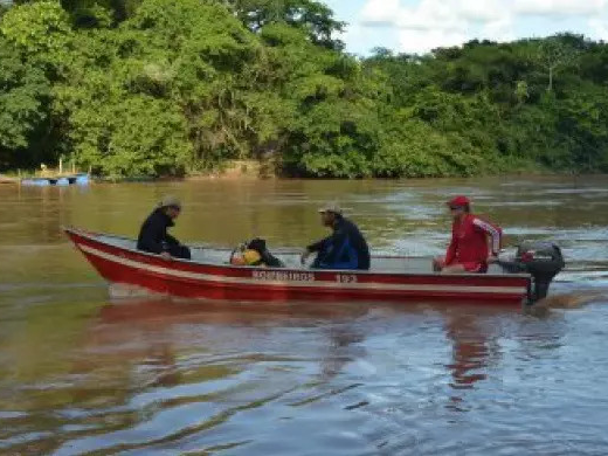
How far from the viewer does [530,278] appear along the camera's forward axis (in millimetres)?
10868

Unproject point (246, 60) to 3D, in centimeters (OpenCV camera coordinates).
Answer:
(-310, -898, 4981)

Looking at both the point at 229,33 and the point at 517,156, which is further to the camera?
the point at 517,156

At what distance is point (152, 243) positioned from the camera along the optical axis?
1154cm

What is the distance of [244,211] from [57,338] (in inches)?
709

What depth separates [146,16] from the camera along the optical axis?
49388 millimetres

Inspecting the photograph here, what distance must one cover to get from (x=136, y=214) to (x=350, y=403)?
64.0 ft

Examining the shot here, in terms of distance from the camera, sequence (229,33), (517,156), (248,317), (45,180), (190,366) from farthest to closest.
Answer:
(517,156) > (229,33) > (45,180) > (248,317) > (190,366)

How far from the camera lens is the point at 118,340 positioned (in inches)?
371

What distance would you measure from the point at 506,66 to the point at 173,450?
63.2m

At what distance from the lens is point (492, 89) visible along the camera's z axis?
2591 inches

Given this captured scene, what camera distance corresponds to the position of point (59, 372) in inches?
316

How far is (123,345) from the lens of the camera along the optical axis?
30.1 feet

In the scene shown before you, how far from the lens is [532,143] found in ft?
208

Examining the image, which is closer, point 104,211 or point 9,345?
point 9,345

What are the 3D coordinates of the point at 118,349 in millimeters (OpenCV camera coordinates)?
(-1788, 1167, 8993)

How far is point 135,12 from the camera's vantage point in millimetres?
51428

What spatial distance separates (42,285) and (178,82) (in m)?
34.4

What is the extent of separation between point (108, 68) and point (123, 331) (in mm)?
39780

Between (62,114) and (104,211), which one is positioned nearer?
(104,211)

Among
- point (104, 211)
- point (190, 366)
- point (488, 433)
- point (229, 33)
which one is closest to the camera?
point (488, 433)

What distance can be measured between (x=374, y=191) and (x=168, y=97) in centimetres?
1340

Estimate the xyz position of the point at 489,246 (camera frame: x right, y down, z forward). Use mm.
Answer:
(2202, 215, 11036)
